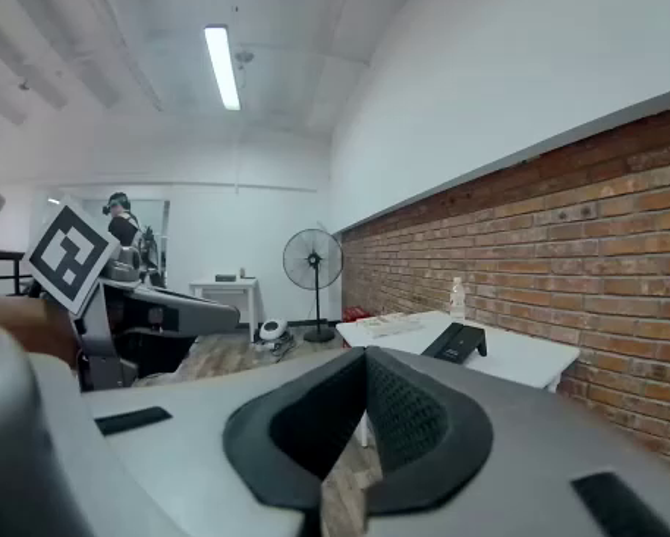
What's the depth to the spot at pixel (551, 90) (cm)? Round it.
About 34 cm
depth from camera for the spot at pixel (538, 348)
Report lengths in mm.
About 557 mm
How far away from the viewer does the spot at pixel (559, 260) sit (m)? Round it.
About 0.53 m
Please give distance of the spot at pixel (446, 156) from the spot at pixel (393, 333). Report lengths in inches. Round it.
About 34 in
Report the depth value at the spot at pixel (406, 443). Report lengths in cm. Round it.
About 8 cm
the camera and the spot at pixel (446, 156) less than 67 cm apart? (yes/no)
No
